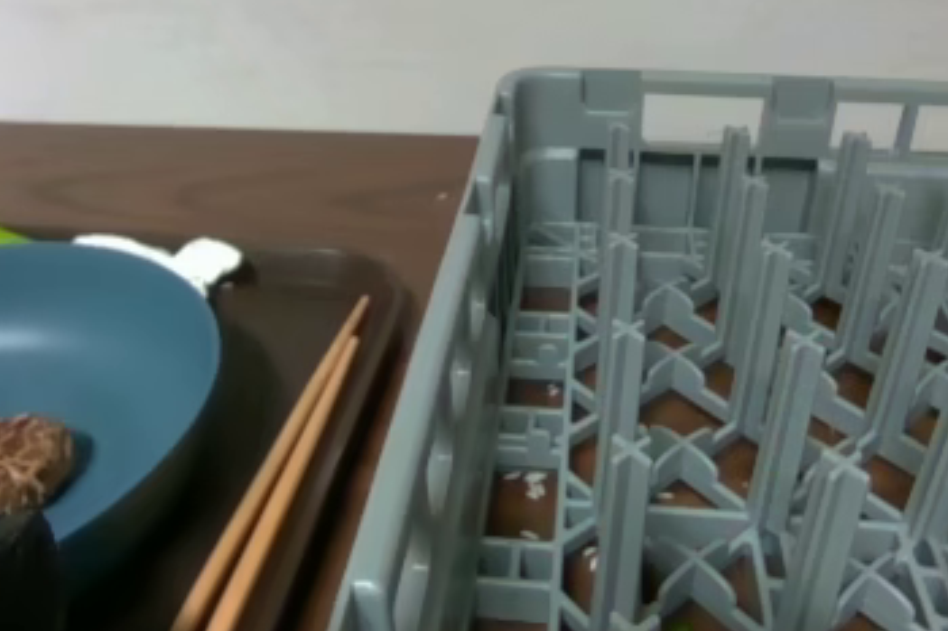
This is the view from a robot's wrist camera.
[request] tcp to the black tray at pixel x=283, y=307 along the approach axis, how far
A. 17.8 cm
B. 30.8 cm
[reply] B
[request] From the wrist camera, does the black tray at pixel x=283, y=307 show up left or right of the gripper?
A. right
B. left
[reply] B
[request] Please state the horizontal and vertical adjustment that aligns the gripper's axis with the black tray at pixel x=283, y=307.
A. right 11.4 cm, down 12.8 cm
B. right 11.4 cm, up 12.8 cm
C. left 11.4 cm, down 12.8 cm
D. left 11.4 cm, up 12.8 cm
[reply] C
